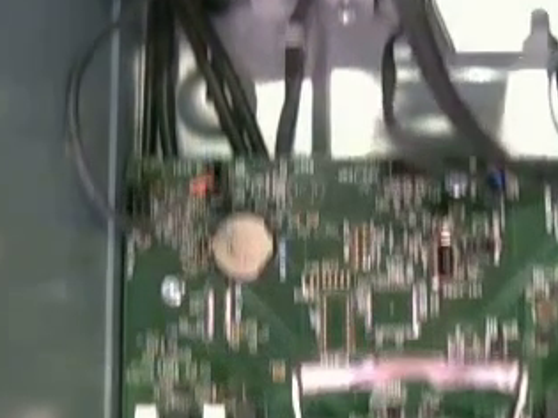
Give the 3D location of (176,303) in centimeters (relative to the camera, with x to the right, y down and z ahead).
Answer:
(-3.3, 3.1, 23.6)

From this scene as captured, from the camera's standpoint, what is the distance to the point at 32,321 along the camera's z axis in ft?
0.599

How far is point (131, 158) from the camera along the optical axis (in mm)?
253

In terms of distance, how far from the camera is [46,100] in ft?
0.635

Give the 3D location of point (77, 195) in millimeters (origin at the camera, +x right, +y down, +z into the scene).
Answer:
(-57, -4, 211)

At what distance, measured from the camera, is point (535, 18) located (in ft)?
0.505

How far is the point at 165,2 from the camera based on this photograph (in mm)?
261

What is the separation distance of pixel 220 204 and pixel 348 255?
0.046 m

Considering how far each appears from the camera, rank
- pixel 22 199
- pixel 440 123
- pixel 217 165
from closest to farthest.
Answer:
1. pixel 22 199
2. pixel 217 165
3. pixel 440 123

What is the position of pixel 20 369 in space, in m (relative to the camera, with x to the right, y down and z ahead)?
(-0.061, 0.039, 0.176)

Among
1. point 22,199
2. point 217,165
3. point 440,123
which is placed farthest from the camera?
point 440,123

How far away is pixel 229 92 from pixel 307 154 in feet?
0.114

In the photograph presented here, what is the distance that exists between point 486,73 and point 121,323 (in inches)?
6.05

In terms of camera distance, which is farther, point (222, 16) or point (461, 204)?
point (222, 16)

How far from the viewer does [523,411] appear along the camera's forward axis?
0.721 ft

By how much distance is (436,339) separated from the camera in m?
0.226

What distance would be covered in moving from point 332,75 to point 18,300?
133mm

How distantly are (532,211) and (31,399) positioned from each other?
15.9cm

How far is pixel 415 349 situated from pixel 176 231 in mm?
88

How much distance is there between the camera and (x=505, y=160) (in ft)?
0.643

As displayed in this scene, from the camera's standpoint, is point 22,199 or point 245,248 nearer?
point 22,199

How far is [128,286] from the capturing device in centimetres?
24.0

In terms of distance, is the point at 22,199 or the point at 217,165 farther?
the point at 217,165
